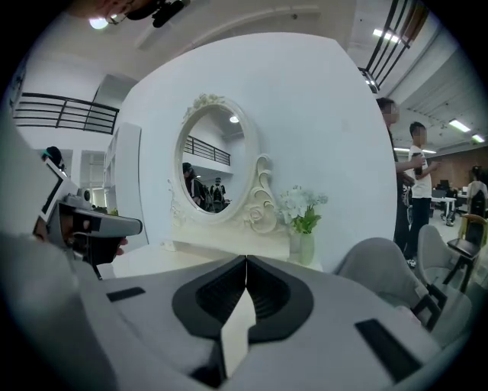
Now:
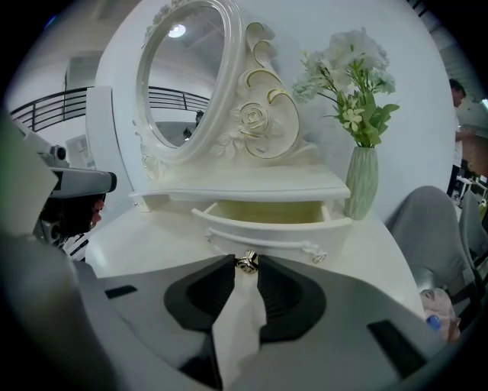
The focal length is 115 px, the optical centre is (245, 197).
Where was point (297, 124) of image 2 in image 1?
[276, 219]
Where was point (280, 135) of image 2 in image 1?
[268, 223]
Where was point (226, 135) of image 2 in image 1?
[240, 217]
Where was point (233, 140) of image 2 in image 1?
[244, 221]
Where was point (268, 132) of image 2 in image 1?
[262, 221]
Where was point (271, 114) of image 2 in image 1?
[264, 213]
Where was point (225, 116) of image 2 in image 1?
[241, 208]
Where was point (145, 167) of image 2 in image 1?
[172, 216]
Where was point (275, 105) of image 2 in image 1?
[267, 208]
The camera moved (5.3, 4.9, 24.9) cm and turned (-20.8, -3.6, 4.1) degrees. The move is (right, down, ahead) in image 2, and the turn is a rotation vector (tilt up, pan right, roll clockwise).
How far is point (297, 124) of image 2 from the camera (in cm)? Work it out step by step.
Match in image 1: (276, 219)
Lens distortion: too large to triangulate
Depth ≈ 17.4 cm
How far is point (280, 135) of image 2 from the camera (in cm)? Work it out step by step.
Match in image 1: (268, 223)
Lens distortion: too large to triangulate
Depth ≈ 19.6 cm
